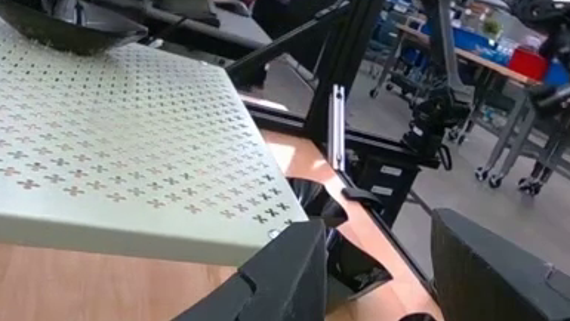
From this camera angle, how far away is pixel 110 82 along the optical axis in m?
0.341

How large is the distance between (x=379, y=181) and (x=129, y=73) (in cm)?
64.8

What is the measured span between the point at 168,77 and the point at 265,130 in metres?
0.433

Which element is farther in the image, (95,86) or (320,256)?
(95,86)

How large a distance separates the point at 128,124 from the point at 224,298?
23.4 cm

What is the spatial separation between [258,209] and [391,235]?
0.393 metres

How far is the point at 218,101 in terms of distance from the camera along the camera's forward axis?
0.392m

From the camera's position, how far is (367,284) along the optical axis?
42.2 centimetres

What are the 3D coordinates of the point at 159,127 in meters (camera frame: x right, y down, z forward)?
(-0.075, -0.020, 0.295)

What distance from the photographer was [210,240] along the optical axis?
202mm

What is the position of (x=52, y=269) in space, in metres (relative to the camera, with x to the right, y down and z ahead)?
(-0.165, 0.078, 0.361)

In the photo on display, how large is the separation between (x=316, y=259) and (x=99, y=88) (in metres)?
0.275

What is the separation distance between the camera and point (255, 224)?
226mm

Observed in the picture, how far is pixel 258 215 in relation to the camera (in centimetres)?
23.5

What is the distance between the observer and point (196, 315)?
65 mm

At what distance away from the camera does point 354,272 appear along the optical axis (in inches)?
17.16

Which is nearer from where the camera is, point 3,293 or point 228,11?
point 3,293

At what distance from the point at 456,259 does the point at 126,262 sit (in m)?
0.350

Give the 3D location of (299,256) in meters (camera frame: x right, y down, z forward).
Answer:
(0.003, 0.016, 0.082)

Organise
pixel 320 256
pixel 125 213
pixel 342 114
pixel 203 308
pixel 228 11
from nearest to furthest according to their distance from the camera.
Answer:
pixel 203 308
pixel 320 256
pixel 125 213
pixel 342 114
pixel 228 11

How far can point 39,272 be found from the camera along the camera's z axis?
354mm

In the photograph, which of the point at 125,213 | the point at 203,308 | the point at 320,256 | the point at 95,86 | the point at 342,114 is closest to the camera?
the point at 203,308

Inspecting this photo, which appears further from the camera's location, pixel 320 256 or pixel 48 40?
pixel 48 40
